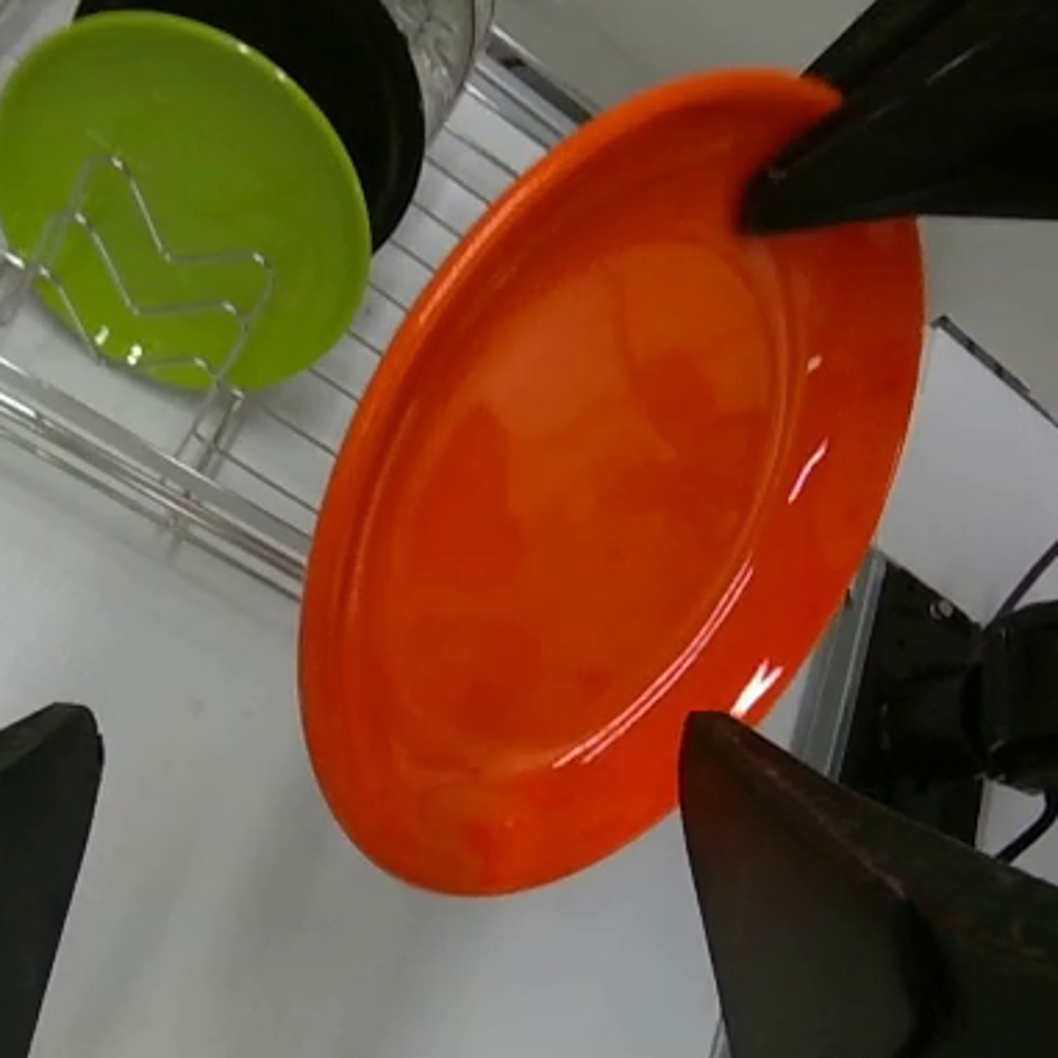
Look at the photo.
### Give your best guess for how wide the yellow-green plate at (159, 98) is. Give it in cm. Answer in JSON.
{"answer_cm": 14.6}

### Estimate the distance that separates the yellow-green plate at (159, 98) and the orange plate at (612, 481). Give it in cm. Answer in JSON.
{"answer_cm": 27.1}

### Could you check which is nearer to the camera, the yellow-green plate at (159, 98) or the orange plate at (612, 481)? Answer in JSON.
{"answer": "orange plate"}

